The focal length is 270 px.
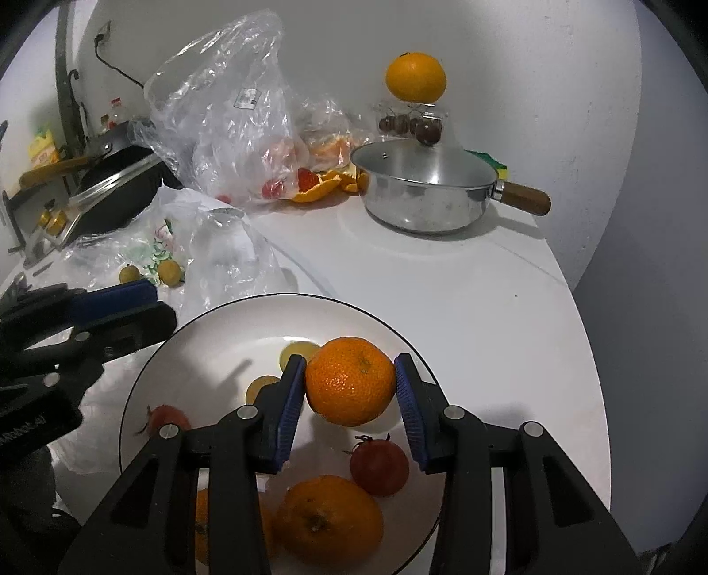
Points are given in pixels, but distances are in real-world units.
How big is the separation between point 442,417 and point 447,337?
0.11m

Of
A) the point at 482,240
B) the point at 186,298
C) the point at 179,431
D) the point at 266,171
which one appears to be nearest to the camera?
the point at 179,431

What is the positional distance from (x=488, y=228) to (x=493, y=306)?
5.03 inches

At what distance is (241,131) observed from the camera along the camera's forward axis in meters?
0.27

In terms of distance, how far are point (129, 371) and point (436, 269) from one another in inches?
10.76

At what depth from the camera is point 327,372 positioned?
9.9 cm

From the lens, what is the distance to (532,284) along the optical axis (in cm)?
21.5

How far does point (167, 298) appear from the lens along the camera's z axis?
21.3 centimetres

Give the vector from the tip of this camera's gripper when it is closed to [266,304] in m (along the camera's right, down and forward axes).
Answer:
(-0.053, -0.027, 0.036)

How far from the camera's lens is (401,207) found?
9.85 inches

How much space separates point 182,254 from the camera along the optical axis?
22.5 cm

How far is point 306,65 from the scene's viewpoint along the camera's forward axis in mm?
408

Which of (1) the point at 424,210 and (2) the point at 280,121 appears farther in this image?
(2) the point at 280,121

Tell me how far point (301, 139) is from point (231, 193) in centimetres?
11.0

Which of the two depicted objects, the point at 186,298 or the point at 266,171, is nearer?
the point at 186,298

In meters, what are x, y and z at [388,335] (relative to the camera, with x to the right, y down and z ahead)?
(0.021, 0.025, 0.144)

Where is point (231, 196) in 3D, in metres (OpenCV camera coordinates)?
(-0.144, -0.113, 0.297)

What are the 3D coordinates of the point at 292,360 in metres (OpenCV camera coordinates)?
(-0.024, 0.030, 0.110)

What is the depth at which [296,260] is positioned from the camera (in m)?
0.24

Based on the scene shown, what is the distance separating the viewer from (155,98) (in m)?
0.21

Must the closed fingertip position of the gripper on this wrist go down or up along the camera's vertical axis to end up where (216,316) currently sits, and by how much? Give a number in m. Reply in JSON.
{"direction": "up", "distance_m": 0.019}

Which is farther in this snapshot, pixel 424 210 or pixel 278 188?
pixel 278 188

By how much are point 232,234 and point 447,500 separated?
19.8cm

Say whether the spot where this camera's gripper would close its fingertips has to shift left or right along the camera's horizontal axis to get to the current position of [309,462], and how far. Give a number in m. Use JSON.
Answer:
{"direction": "left", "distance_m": 0.021}

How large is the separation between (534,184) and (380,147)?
1.272 ft

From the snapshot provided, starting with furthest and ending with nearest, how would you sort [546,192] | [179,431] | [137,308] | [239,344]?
[546,192] > [239,344] > [137,308] > [179,431]

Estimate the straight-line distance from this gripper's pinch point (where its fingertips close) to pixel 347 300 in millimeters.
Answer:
81
